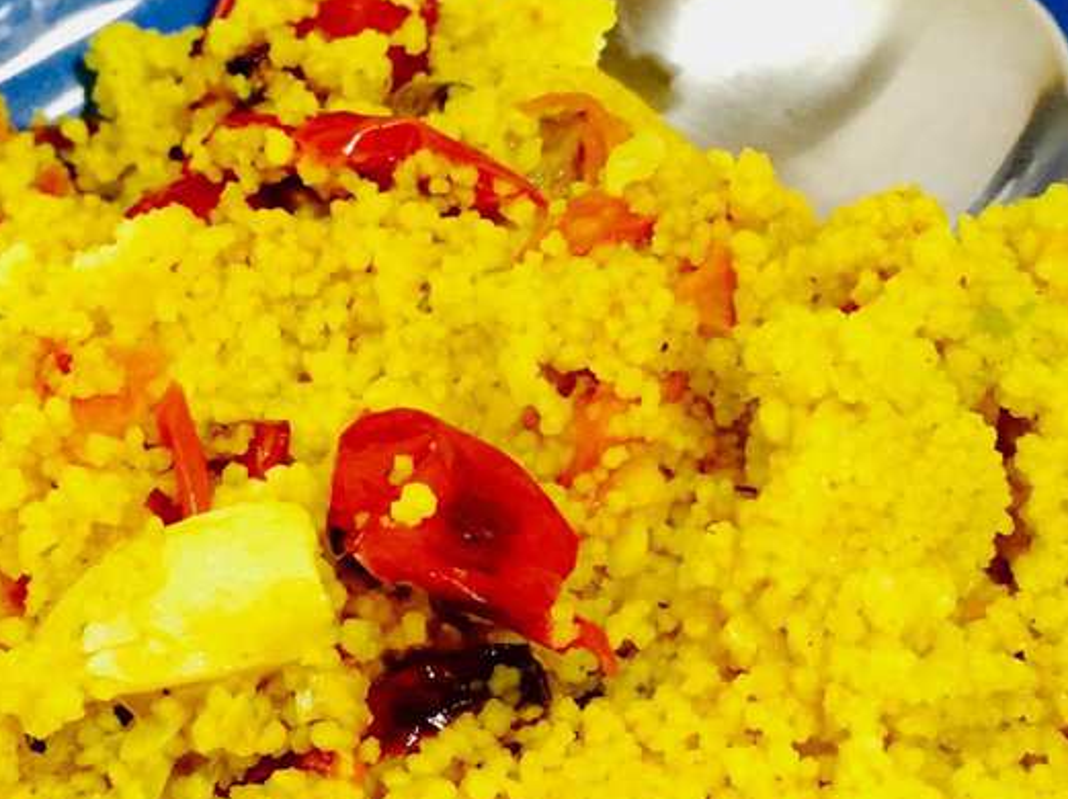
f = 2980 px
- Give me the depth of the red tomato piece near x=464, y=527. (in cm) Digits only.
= 27.8
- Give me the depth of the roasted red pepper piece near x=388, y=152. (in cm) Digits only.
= 30.7
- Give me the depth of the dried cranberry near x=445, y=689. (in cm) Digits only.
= 28.1
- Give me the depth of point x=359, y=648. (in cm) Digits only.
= 28.0
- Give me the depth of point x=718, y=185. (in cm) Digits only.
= 30.0
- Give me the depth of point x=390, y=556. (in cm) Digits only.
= 27.7
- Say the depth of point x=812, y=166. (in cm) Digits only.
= 33.2
